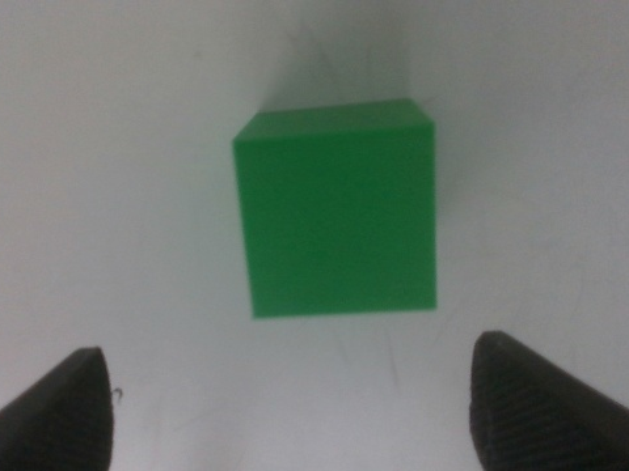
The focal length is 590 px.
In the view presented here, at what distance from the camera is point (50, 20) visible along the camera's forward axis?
17.7 centimetres

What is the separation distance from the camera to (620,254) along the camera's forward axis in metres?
0.199

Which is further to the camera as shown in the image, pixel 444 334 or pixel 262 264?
pixel 444 334

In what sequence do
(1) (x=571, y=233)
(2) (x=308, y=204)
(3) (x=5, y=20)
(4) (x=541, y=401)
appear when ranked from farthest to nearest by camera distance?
(1) (x=571, y=233)
(3) (x=5, y=20)
(2) (x=308, y=204)
(4) (x=541, y=401)

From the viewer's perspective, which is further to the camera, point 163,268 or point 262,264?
point 163,268

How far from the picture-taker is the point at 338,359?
21.2 centimetres

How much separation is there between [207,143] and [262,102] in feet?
0.072

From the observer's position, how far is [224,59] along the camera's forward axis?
18.1 cm

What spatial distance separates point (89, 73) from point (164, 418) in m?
0.126

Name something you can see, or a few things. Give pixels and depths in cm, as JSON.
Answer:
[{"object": "green cube", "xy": [338, 207], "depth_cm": 14.4}]

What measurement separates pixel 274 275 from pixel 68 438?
2.59 inches

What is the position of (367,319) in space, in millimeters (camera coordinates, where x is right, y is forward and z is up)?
(18, 207, -29)

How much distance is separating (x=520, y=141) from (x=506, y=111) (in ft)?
0.035

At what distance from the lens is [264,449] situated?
0.223 m

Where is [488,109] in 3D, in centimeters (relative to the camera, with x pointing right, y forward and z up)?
(5.3, 18.6, 3.9)

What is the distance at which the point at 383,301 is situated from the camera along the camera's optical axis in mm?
151

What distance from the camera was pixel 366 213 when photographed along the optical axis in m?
0.144

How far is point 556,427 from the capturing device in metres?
0.090
